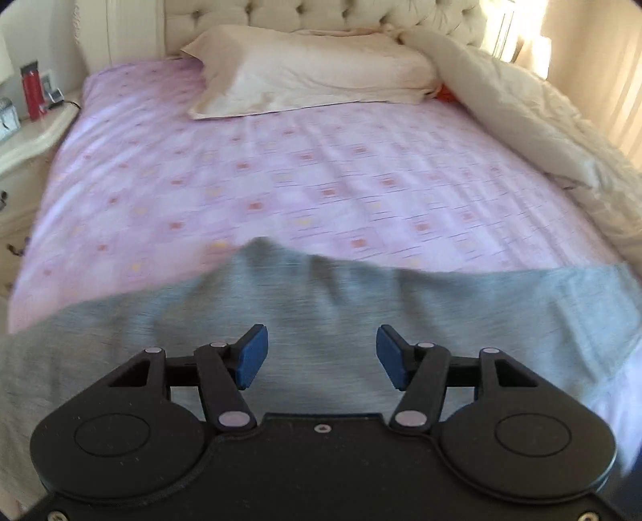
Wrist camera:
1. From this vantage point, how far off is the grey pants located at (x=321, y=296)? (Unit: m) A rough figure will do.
About 0.23 meters
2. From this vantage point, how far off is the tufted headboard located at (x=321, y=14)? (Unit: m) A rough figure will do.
About 0.70 meters
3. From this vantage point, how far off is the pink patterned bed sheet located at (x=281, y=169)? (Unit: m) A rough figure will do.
About 0.35 meters
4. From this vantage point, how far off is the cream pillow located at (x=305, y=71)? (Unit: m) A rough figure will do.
About 0.51 meters
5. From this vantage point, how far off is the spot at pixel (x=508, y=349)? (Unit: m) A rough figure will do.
About 0.23 meters
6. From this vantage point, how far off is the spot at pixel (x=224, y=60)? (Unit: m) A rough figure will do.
About 0.48 meters
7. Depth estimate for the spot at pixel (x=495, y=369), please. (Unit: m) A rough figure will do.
About 0.08 meters
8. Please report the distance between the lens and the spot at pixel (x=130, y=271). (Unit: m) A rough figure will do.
About 0.23 meters
